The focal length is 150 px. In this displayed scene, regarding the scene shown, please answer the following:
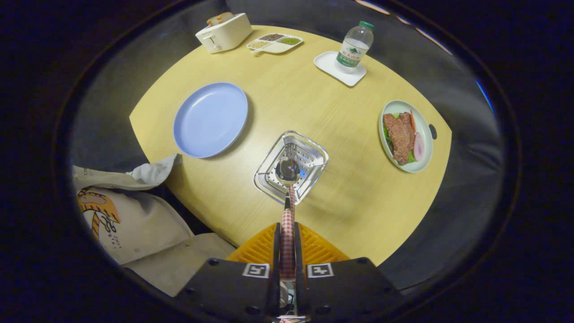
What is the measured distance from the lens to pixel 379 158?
0.298 m

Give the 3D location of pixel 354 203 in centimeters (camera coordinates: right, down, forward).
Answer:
(14.3, 9.2, 29.7)

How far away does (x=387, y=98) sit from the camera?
29.9cm

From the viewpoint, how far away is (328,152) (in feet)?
0.992

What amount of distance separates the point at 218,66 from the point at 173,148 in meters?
0.323

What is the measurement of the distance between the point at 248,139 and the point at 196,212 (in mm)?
252

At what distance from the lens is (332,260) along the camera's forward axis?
7.6 centimetres

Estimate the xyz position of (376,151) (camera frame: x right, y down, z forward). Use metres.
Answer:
(0.201, -0.041, 0.298)

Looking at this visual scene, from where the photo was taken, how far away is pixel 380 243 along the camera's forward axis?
0.290m

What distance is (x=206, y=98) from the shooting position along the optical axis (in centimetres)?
29.9

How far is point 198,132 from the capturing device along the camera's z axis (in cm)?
30.4

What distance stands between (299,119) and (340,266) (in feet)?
1.003

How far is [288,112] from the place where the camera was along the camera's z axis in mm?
306

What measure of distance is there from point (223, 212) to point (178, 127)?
0.276 m

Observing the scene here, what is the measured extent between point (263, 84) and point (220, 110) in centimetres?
12.9

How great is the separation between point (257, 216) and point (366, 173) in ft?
0.875

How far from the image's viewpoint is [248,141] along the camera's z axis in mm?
306

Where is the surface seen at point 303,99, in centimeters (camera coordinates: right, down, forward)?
(3.0, -18.0, 30.6)
